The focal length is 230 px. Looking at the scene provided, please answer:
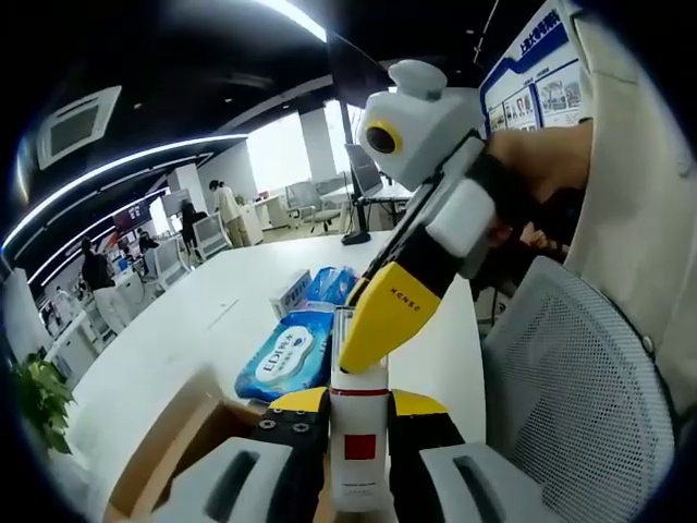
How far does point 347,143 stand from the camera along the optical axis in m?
0.894

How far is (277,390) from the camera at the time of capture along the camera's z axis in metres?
0.249

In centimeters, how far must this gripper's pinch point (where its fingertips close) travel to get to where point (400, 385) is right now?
17.9

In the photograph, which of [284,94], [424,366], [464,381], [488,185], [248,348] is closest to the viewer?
[488,185]

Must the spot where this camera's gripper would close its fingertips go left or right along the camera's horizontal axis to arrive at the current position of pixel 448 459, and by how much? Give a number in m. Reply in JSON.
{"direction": "right", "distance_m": 0.028}

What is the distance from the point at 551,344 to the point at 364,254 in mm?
547

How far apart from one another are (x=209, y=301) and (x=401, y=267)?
69.9 centimetres

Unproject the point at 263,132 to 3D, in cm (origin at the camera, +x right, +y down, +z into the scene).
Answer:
(-215.3, -339.4, 398.6)

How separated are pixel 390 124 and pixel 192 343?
0.565m

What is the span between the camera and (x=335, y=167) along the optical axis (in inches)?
163.67

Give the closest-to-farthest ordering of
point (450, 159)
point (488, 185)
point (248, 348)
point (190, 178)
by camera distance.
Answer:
point (488, 185), point (450, 159), point (248, 348), point (190, 178)

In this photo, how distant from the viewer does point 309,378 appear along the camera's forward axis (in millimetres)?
262

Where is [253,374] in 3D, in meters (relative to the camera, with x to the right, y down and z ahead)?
(-0.150, 0.127, 0.282)

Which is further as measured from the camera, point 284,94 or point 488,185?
point 284,94

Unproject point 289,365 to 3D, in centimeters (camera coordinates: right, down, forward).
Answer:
(-9.2, 10.7, 28.0)

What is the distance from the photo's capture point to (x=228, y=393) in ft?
0.960

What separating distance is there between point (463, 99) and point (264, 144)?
17.987 ft

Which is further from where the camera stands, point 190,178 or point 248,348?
point 190,178

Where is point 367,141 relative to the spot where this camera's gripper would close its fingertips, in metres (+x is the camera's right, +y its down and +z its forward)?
(0.008, -0.147, 0.009)

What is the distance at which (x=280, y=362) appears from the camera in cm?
29.0

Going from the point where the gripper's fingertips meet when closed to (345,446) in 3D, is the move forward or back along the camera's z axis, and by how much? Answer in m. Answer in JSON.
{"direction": "back", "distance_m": 0.035}

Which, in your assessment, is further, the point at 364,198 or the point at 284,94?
the point at 284,94

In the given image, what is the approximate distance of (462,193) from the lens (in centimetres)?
8.1

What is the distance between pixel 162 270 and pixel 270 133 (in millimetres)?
3833

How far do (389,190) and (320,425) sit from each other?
3.540 ft

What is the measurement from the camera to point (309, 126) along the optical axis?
3.819 m

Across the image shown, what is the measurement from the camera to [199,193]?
4.491 m
